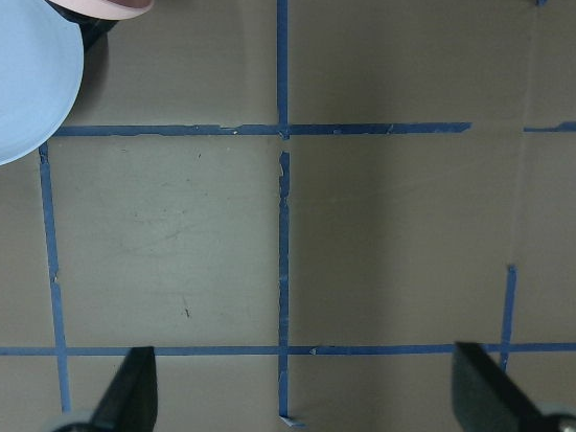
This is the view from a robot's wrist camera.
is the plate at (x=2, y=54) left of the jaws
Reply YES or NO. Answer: YES
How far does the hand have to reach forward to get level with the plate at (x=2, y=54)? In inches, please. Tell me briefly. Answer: 12 inches ahead.
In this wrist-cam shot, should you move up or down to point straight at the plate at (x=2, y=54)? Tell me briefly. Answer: Head up to aim at the plate at (x=2, y=54).
